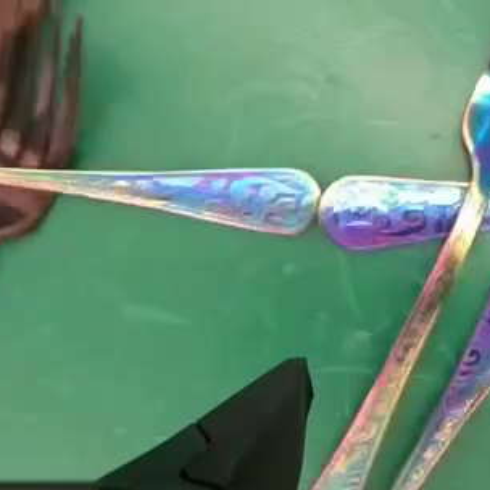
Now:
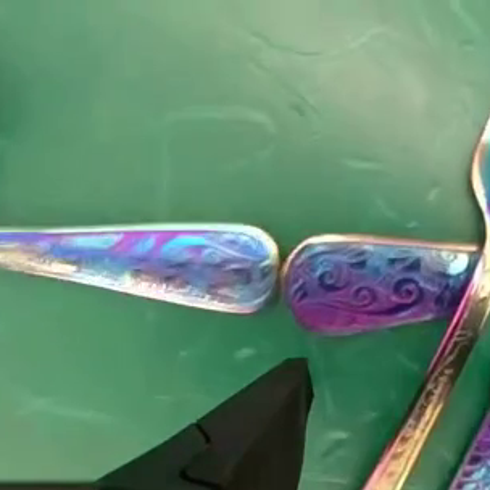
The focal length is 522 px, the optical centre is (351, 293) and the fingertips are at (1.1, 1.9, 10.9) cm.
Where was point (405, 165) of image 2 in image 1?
[412, 122]
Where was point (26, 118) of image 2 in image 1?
[137, 92]
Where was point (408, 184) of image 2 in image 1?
[414, 136]
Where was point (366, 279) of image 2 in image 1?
[383, 209]
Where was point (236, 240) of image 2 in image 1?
[286, 180]
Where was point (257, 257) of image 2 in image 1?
[301, 192]
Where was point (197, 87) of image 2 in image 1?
[260, 68]
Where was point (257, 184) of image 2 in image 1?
[302, 137]
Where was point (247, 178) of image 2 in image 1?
[294, 133]
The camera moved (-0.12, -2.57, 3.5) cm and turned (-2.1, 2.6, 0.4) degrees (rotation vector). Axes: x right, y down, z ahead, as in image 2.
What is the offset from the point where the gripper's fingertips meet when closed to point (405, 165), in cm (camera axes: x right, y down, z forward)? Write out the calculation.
Same point in image 1: (412, 122)
Lens distortion: small
Without the rotation = (412, 122) rotated by (2.1, -2.6, -0.4) degrees = (387, 101)
Disparity in y = 101 - 165 = -64 px
Pixels from centre = 101 - 293 = -192 px
Depth = (focal length * move down - pixels from centre * move ahead) / disparity = (522 * (-2.57) - (-192) * 3.5) / (-64) = (-1341.54 - (-672)) / (-64) = -669.54 / (-64) = 10.5 cm
Right of the camera = (x - centre x) * depth / focal length = (405 - 351) * 10.5 / 522 = 1.1 cm
Down from the camera = (y - centre y) * depth / focal length = (165 - 293) * 10.5 / 522 = -2.6 cm
Offset = (right, down, depth) - fingertips = (1.1, -2.6, 10.5) - (1.1, 1.9, 10.9) = (0.0, -4.5, -0.4) cm
Between the fingers? no
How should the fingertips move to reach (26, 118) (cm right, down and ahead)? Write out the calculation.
Same point in image 1: (137, 92)
Lens distortion: small
Without the rotation = (137, 92) rotated by (2.1, -2.6, -0.4) degrees = (104, 67)
Disparity in x = 104 - 26 = 78 px
Pixels from centre = 104 - 351 = -247 px
Depth = (focal length * move right - pixels from centre * move ahead) / disparity = (522 * (-0.12) - (-247) * 3.5) / 78 = (-62.64 - (-864.5)) / 78 = 801.86 / 78 = 10.3 cm
Right of the camera = (x - centre x) * depth / focal length = (26 - 351) * 10.3 / 522 = -6.4 cm
Down from the camera = (y - centre y) * depth / focal length = (118 - 293) * 10.3 / 522 = -3.5 cm
Offset = (right, down, depth) - fingertips = (-6.4, -3.5, 10.3) - (1.1, 1.9, 10.9) = (-7.5, -5.4, -0.6) cm
Between the fingers? no
